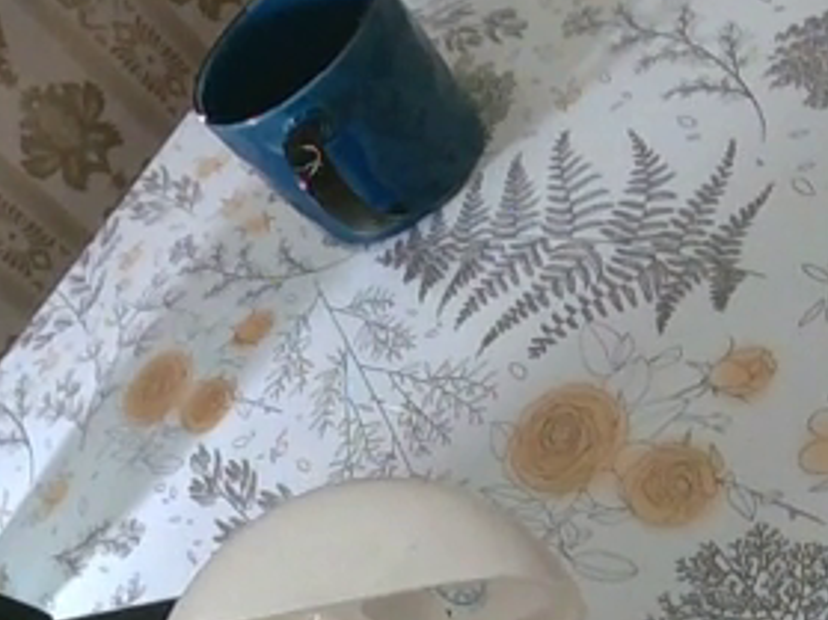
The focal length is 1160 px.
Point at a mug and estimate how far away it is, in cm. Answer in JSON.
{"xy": [324, 87], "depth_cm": 41.6}
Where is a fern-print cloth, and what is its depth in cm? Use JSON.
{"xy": [814, 304], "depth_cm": 33.7}
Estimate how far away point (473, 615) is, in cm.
12.2
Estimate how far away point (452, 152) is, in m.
0.462
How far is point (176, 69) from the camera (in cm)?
74.5
